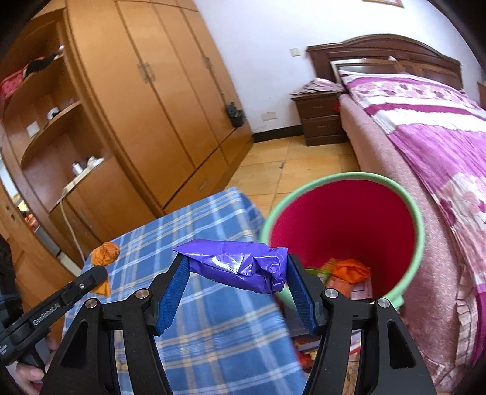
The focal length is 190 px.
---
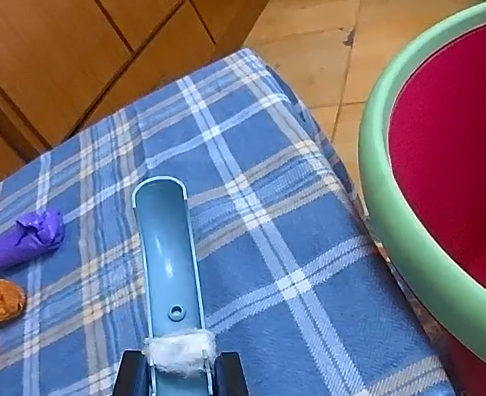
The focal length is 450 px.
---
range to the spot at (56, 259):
28.4 cm
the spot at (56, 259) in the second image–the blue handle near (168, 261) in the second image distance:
17.2 cm
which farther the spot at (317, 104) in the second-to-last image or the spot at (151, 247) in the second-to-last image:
The spot at (317, 104) in the second-to-last image
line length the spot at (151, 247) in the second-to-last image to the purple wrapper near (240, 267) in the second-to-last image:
37.0 cm
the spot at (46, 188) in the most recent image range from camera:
36.4 cm
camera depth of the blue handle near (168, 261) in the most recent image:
14.6 cm
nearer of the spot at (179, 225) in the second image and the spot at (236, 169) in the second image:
The spot at (179, 225) in the second image
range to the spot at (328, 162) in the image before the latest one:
139.1 cm
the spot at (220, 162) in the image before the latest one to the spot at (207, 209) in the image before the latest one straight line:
116.1 cm
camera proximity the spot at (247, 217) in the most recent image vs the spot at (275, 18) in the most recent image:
The spot at (247, 217) in the most recent image
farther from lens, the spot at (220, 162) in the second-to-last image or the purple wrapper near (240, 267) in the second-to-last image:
The spot at (220, 162) in the second-to-last image
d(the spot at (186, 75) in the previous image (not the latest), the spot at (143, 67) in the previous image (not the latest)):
43.2 cm
